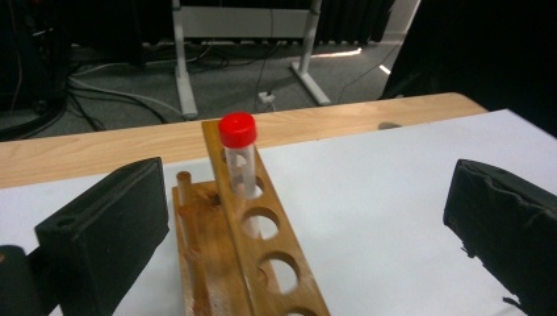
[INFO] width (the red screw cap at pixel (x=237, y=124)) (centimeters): 2.0
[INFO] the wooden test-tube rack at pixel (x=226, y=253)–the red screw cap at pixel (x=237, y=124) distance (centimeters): 11.7
